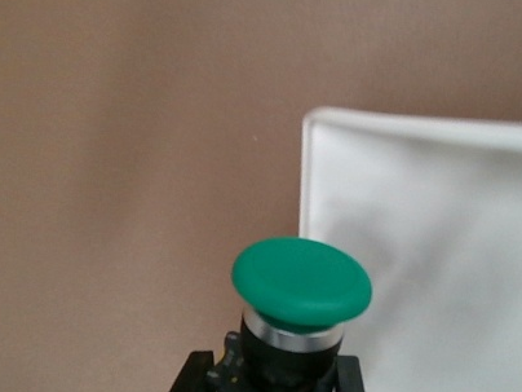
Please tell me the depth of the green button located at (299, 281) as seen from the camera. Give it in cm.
About 13.9 centimeters.
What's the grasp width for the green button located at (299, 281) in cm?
About 3.9 centimeters.
